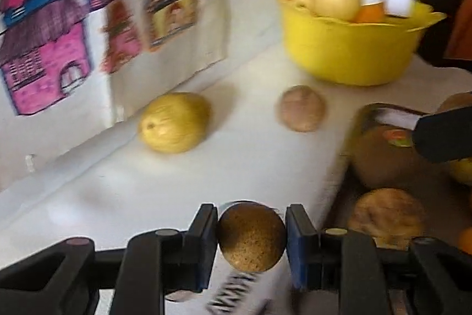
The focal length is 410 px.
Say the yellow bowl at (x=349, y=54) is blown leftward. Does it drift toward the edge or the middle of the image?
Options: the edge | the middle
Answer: the middle
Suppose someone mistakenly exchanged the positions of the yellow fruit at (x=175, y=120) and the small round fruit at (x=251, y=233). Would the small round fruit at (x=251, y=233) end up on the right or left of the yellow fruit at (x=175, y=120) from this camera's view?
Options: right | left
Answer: left
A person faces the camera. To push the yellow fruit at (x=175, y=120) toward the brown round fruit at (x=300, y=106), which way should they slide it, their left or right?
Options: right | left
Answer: left
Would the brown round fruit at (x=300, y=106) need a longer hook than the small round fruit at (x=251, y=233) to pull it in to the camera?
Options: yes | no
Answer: yes
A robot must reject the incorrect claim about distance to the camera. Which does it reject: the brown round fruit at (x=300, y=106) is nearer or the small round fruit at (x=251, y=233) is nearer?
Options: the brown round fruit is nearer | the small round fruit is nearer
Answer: the brown round fruit is nearer
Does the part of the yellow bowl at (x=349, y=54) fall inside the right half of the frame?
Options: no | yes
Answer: yes
